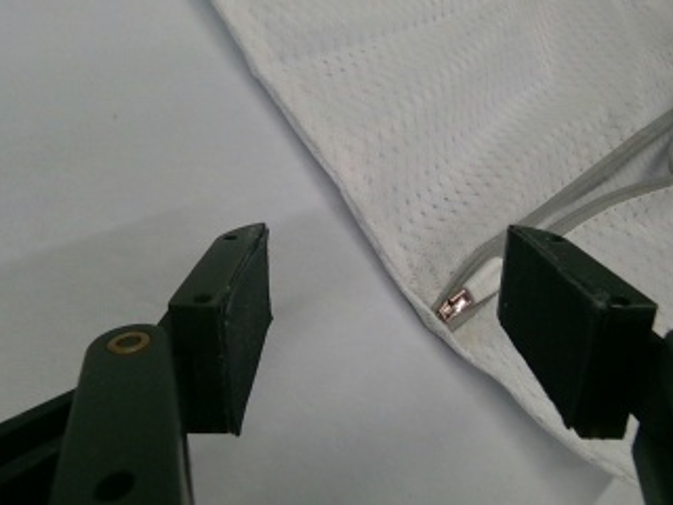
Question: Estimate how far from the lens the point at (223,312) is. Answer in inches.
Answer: ~2.9 inches

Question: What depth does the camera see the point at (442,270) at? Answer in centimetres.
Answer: ~16.6 centimetres

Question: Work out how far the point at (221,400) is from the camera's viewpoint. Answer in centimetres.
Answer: ~7.5 centimetres

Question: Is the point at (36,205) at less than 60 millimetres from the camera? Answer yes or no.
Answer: no

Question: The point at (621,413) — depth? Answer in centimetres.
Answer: ~7.6 centimetres

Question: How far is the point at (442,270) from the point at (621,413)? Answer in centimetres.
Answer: ~9.3 centimetres

